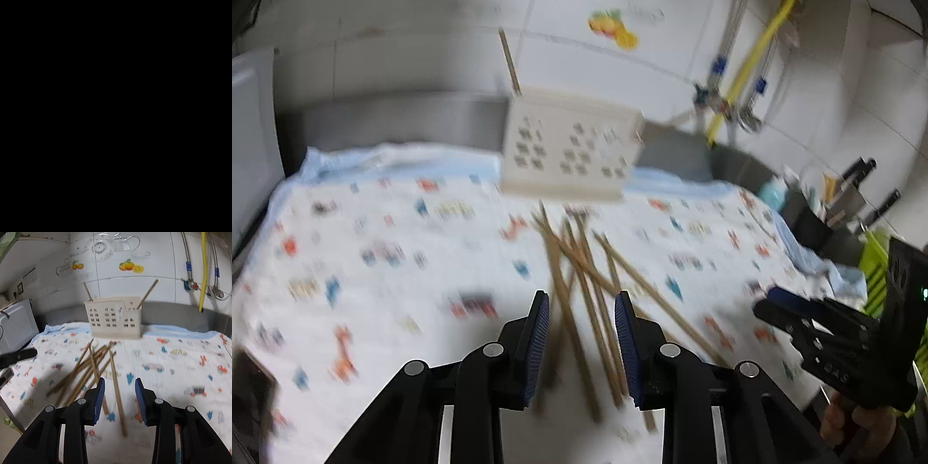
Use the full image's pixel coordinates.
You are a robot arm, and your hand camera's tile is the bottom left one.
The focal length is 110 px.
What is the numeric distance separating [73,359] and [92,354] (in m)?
0.064

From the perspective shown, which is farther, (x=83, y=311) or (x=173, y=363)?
(x=83, y=311)

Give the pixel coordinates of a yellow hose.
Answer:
[204, 268]

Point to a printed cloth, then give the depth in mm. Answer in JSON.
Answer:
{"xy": [182, 357], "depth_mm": 273}

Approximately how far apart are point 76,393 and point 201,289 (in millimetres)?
576

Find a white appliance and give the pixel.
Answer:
(12,326)

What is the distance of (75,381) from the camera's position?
0.247 meters

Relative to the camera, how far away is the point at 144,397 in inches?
3.23

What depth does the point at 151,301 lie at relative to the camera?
408 millimetres

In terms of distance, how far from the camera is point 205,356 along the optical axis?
256 mm

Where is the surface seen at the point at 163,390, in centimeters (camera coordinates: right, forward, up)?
(9.9, 19.9, -8.6)

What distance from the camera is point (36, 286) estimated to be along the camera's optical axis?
1.546ft

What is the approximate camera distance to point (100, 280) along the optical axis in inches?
16.36

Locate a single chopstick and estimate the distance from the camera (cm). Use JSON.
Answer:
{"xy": [117, 392], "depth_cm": 20.9}

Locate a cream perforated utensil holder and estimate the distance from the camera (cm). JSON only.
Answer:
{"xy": [116, 317], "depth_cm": 34.9}

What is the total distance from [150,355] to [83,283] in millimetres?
432

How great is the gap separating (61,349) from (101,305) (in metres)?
0.221

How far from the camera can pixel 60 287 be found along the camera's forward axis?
463 mm

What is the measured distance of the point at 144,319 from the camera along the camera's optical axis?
0.451m

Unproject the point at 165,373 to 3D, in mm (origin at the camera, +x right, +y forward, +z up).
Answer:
(117, 236, -59)

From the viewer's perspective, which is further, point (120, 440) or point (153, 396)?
point (120, 440)

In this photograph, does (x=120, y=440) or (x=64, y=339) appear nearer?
(x=120, y=440)
